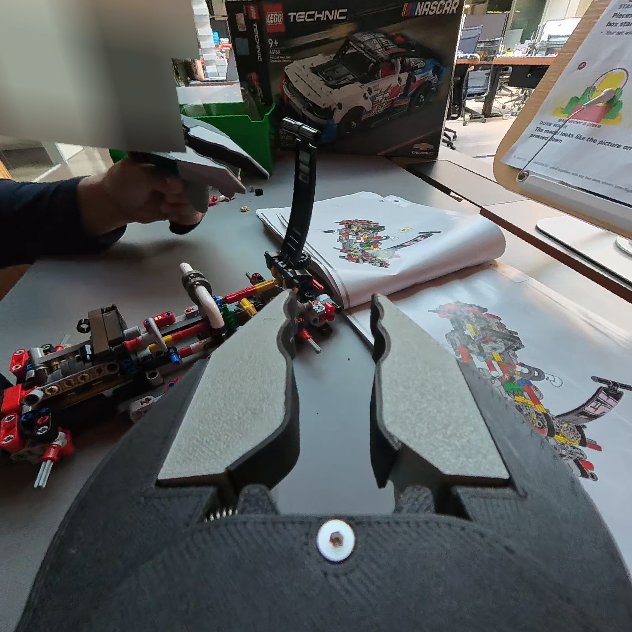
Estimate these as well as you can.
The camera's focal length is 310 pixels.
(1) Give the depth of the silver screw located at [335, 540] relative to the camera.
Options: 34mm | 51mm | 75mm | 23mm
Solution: 51mm
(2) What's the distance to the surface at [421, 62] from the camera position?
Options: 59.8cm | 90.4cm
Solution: 59.8cm
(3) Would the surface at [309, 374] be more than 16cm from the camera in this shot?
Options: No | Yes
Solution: Yes
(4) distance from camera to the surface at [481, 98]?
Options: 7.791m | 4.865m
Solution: 4.865m
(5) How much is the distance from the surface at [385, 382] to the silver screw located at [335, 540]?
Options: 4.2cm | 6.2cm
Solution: 4.2cm
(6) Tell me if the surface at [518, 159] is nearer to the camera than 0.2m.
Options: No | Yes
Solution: No
